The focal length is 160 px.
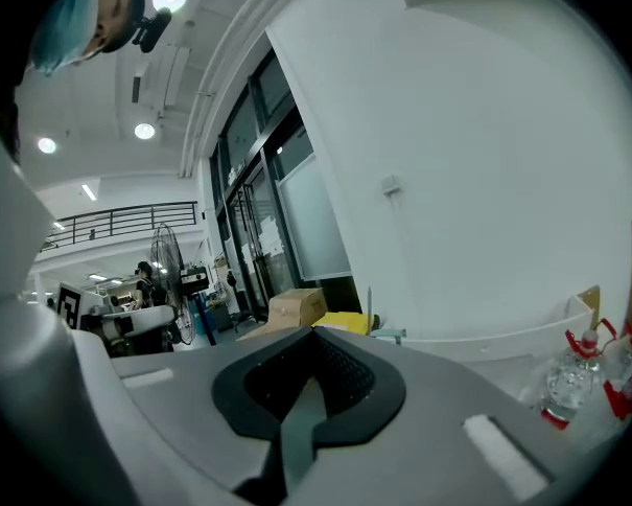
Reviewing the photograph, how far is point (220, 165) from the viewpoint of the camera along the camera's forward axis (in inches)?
120.36

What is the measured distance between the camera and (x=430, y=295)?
2.278 ft

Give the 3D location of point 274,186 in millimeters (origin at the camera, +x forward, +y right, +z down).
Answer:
(1827, -515, -819)

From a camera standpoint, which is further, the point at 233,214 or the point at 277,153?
the point at 233,214

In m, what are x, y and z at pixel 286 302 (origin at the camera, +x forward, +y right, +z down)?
(1.312, -0.251, 0.427)

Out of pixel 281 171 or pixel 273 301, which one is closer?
pixel 273 301

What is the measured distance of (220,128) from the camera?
9.598ft

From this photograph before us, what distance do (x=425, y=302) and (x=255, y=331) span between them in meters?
1.328

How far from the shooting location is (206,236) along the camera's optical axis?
380.4 centimetres

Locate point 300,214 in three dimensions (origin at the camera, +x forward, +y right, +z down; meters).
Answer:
(1.706, -0.173, -0.422)

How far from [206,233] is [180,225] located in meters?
1.079

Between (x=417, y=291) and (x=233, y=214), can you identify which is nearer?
(x=417, y=291)

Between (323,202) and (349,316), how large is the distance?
102.8 cm

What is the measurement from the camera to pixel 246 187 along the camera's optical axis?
2.362m

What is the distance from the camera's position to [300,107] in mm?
980

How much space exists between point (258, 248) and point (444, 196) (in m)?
2.331

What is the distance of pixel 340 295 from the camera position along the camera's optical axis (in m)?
1.789

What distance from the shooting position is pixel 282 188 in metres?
1.842

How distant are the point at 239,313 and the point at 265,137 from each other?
3293 mm

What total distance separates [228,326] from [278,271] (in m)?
1.971

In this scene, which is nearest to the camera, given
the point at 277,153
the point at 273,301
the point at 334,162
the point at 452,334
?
the point at 452,334

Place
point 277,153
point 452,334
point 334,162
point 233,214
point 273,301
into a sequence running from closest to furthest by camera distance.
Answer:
point 452,334 < point 334,162 < point 273,301 < point 277,153 < point 233,214

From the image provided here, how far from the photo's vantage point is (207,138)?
9.981 ft
